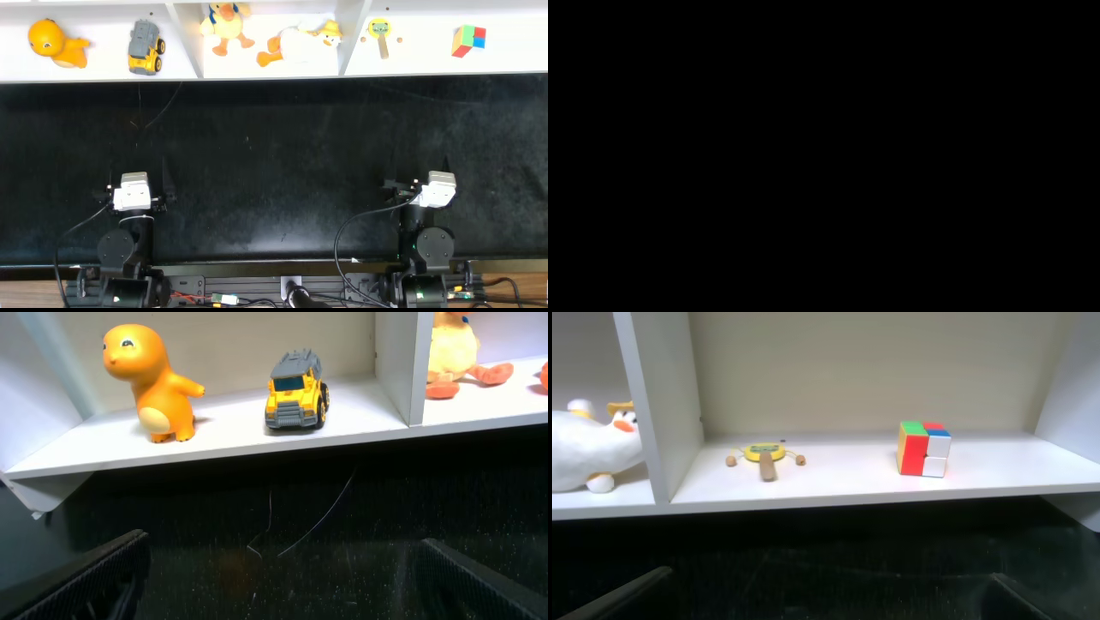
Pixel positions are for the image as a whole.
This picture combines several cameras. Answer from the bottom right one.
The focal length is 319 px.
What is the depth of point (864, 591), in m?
0.326
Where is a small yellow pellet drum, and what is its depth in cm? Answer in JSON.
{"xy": [764, 459], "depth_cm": 37.3}
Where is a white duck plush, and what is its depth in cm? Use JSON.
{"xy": [569, 451], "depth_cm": 28.8}
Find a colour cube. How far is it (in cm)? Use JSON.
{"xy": [923, 449], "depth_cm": 35.5}
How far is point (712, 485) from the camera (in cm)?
33.3
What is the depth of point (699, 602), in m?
0.306
